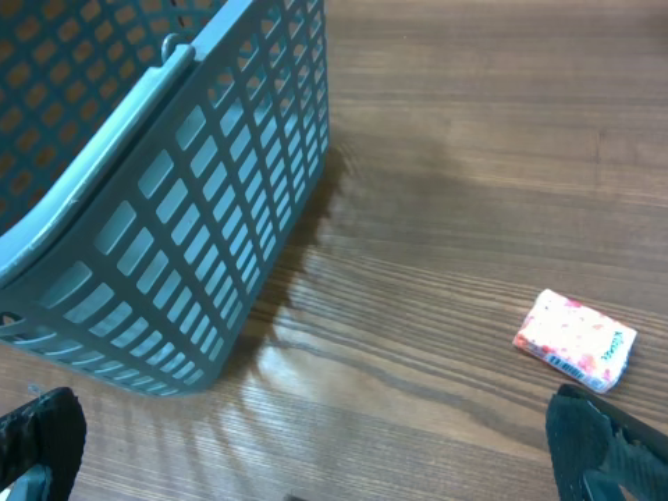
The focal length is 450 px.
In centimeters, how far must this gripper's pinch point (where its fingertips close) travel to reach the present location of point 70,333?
18.3

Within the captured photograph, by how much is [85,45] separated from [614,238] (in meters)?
0.571

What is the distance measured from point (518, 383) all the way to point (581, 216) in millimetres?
193

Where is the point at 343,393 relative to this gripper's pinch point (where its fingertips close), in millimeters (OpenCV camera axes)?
(12, 91, 302)

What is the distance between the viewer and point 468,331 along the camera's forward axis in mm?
412

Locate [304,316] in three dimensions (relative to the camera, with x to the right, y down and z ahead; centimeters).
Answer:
(-3.0, 6.5, 44.5)

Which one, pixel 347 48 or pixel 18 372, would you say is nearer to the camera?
pixel 18 372

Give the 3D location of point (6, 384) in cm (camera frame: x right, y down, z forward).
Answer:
(-33.9, 13.9, 45.0)

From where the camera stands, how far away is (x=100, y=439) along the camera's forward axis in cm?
40.5

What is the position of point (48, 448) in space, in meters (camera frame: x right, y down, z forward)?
(-0.052, 0.036, 0.079)

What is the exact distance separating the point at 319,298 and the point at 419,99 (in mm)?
313

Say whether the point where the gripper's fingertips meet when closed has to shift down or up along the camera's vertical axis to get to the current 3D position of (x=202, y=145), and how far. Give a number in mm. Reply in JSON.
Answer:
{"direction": "up", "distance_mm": 96}

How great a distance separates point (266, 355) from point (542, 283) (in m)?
0.268

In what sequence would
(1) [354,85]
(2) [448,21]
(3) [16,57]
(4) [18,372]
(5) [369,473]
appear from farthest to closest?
(2) [448,21] > (1) [354,85] > (4) [18,372] > (3) [16,57] > (5) [369,473]

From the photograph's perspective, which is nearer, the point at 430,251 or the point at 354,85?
the point at 430,251

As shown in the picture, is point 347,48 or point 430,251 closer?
point 430,251

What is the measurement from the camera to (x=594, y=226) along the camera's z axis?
0.455 meters

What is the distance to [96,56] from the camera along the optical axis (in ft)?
1.562

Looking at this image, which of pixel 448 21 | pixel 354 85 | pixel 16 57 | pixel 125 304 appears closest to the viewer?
pixel 125 304

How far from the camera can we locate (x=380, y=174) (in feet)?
1.750

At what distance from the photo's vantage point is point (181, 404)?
0.414 m

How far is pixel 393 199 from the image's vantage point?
0.511 metres

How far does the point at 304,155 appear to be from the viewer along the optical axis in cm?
44.2

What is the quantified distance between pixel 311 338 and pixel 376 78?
1.292ft

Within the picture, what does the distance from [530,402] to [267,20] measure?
35.7 cm

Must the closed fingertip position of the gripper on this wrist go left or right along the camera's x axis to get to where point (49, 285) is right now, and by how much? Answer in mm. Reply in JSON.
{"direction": "left", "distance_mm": 121}

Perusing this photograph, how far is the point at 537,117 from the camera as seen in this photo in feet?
1.802
